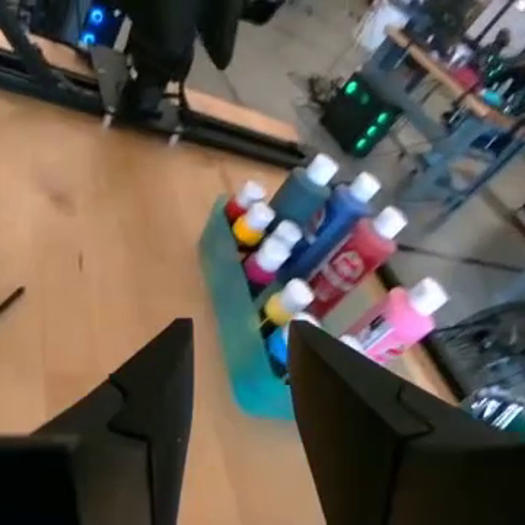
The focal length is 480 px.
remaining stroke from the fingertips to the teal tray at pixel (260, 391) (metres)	0.252
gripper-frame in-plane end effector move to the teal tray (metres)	right 0.040; down 0.198
